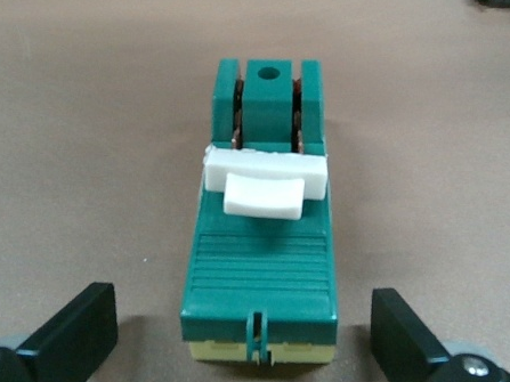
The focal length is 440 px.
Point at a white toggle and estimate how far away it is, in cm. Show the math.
Position in the image: (264, 183)
Edge pixels: (224, 194), (302, 199)
Span in pixels = sqrt((302 - 224)^2 + (199 - 194)^2) = 78 px
Actual span ≈ 2.3 cm
Depth = focal length * actual span / span in pixels = 440 * 2.3 / 78 = 13.0 cm
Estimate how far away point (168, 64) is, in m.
0.263
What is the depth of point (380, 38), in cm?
28.5
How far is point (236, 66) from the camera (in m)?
0.176
